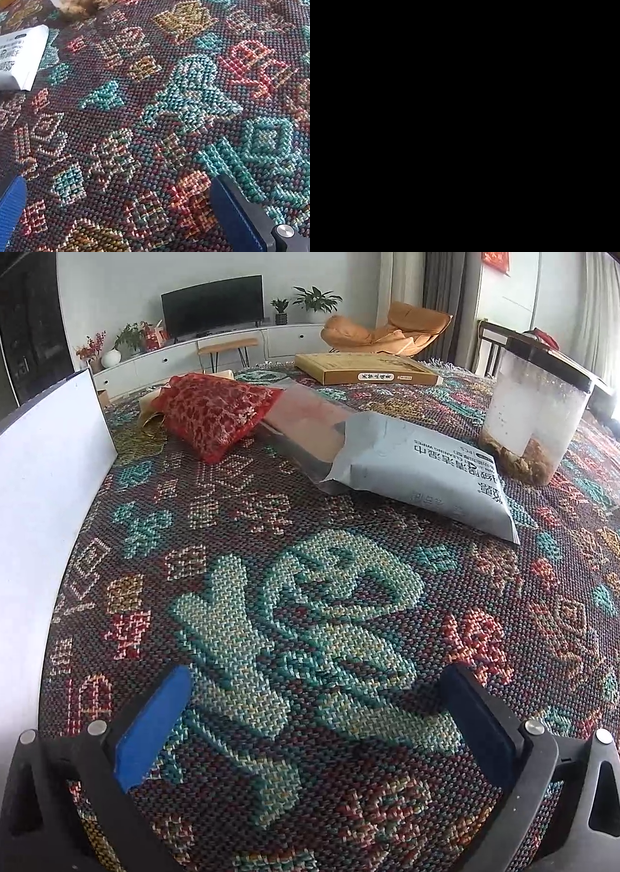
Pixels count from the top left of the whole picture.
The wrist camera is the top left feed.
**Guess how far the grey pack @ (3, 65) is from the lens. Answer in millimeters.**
214 mm

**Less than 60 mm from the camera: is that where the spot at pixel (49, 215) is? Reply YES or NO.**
NO

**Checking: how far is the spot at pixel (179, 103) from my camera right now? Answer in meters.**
0.158 m

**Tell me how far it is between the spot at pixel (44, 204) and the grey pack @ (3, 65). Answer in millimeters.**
152 mm

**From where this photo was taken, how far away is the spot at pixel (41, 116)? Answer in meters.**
0.190 m

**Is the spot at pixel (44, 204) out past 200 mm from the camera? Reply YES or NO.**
NO

